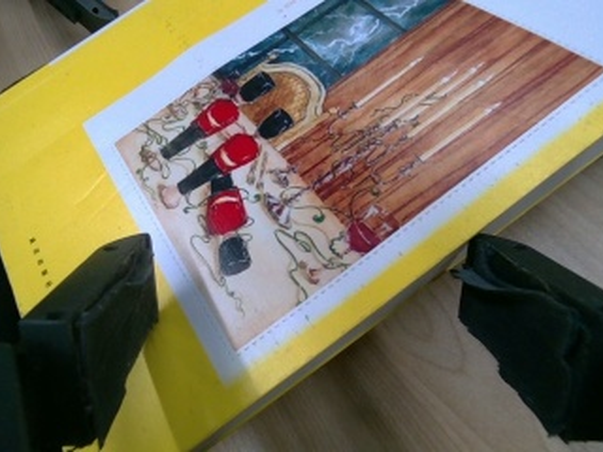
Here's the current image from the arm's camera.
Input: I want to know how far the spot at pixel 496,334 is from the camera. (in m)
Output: 0.082
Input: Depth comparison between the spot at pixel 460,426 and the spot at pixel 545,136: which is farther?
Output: spot at pixel 460,426
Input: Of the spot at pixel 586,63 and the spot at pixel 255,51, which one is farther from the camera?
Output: spot at pixel 255,51
